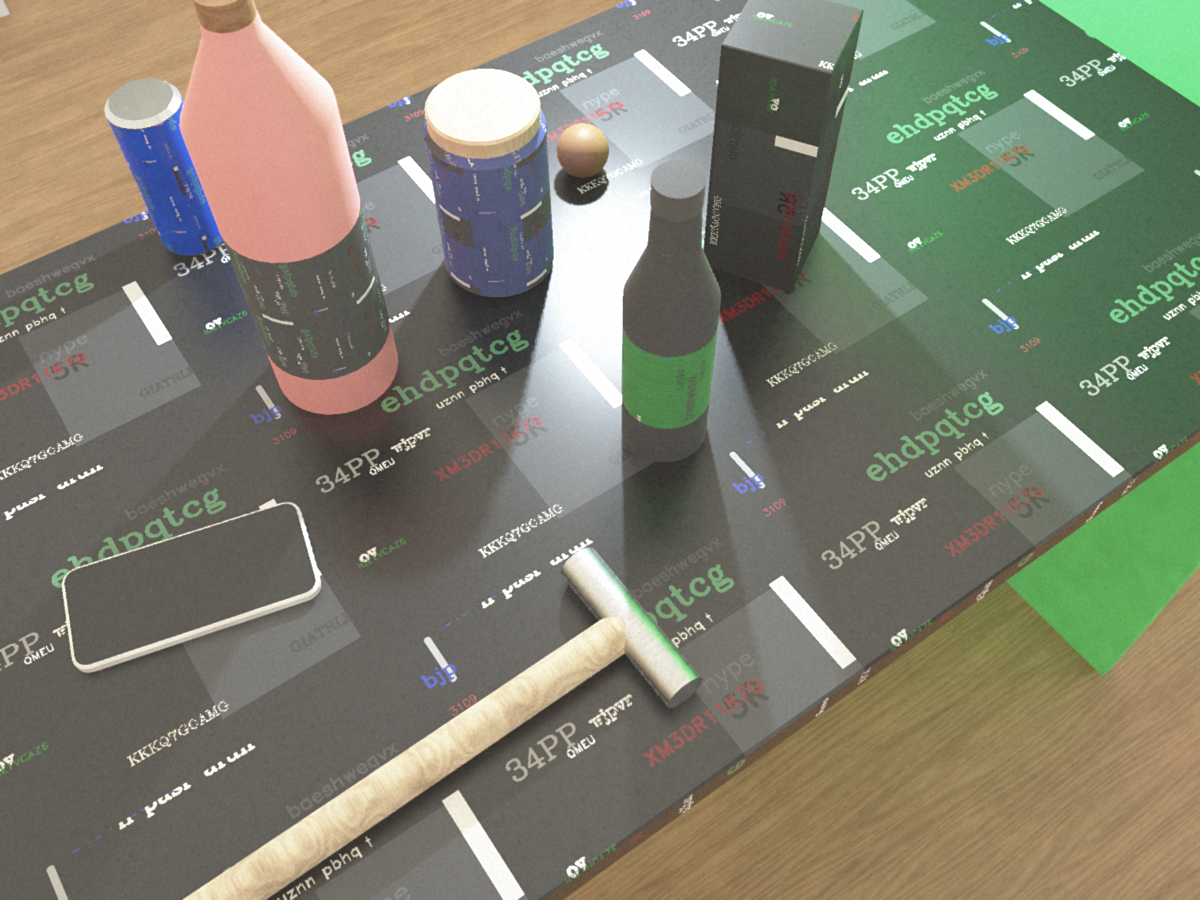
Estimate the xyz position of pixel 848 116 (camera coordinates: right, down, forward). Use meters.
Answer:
(0.214, -0.287, 1.006)

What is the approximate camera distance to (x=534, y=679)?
2.262 feet

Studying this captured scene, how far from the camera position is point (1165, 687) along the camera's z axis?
1526mm

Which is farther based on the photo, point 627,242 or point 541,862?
point 627,242

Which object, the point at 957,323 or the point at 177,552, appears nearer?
the point at 177,552

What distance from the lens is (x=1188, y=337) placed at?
86.4 cm

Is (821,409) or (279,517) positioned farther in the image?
(821,409)

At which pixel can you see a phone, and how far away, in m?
(188, 586), 0.746 m

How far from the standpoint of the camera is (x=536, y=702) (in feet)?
2.253

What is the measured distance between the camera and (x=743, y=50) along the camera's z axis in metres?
0.739

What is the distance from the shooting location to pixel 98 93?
2225 millimetres

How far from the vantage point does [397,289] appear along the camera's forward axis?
0.899m

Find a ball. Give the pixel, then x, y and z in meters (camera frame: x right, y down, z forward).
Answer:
(582,150), at (-0.014, -0.239, 0.933)

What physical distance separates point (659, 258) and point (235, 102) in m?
0.245

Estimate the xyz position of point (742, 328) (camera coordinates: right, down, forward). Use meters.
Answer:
(0.107, -0.091, 0.873)

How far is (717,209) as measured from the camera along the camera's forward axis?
0.856 meters

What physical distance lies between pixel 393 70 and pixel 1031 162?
1569mm

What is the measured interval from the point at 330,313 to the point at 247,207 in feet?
0.331

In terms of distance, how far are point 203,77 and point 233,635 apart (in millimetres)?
336
